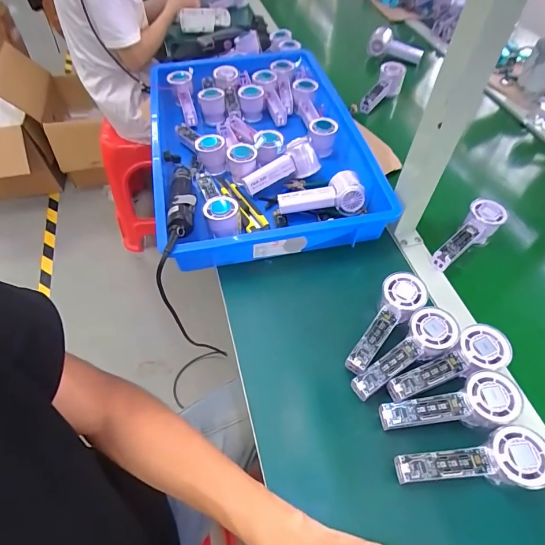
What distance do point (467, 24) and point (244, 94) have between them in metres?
0.53

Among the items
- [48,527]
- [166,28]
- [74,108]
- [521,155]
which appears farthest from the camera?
[74,108]

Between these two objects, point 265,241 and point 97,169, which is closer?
point 265,241

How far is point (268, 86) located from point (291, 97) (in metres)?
0.06

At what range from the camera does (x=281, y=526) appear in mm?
344

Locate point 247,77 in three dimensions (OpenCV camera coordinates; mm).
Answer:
(-65, -500, 927)

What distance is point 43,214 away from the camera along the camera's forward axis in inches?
77.45

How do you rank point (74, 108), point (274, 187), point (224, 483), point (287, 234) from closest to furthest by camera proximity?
point (224, 483), point (287, 234), point (274, 187), point (74, 108)

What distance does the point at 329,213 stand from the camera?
2.056 feet

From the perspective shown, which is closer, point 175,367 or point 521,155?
point 521,155

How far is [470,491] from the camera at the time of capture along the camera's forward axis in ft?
1.32

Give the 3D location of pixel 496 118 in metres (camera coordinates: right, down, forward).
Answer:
(0.672, -0.464, 1.084)

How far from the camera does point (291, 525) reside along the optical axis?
1.135 feet

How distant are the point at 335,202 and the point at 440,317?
0.25 m

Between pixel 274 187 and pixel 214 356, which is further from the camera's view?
pixel 214 356

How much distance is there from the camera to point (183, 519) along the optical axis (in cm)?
51.5

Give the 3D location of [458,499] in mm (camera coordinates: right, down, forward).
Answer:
(208, 254, 404)

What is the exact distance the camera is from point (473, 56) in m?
0.39

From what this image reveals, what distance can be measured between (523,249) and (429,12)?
2.873 feet

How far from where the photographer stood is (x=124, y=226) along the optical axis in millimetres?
1700

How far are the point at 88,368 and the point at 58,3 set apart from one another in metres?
1.22

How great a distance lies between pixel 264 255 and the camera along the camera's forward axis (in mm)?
582

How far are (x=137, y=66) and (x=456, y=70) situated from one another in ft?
3.48
